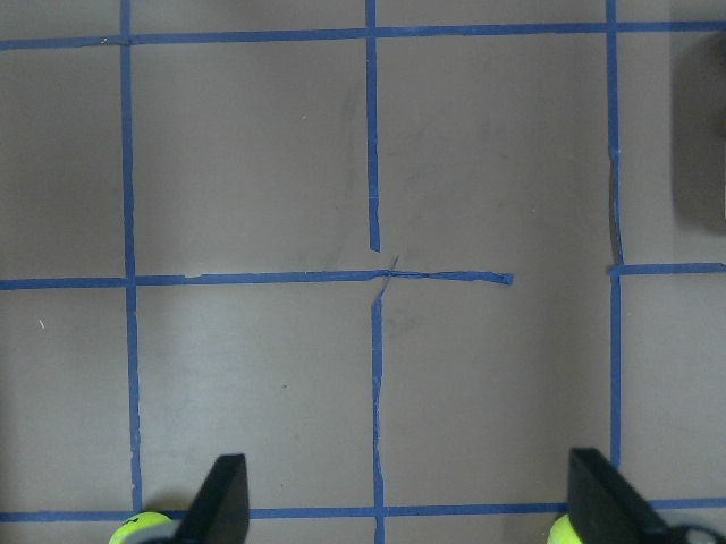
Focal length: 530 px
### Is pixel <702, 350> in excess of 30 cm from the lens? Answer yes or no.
Yes.

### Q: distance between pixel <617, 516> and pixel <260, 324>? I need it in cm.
43.9 cm.

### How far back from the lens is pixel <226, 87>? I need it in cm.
51.8 cm.

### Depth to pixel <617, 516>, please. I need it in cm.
11.7 cm.

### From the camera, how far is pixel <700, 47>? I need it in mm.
516 mm.

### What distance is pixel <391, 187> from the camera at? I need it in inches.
20.5 in.

